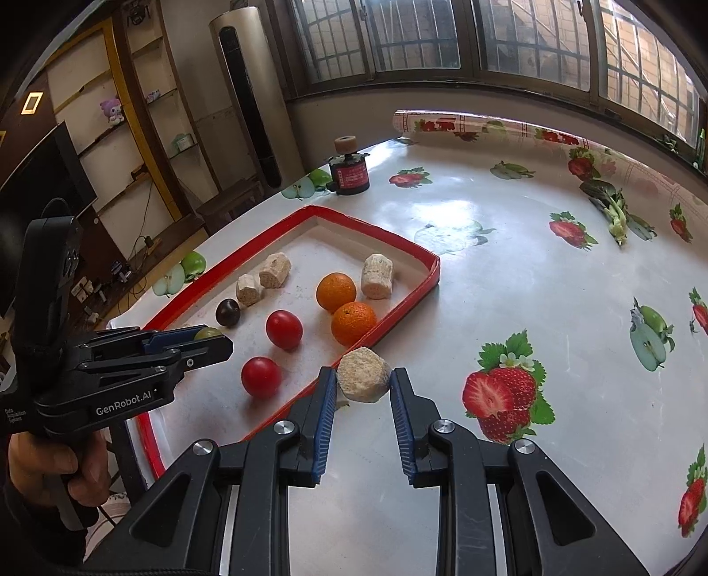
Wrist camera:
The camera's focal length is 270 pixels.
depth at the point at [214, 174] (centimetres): 164.8
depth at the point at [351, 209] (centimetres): 37.5
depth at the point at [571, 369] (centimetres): 16.6
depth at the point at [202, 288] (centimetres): 28.3
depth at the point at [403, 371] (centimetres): 11.6
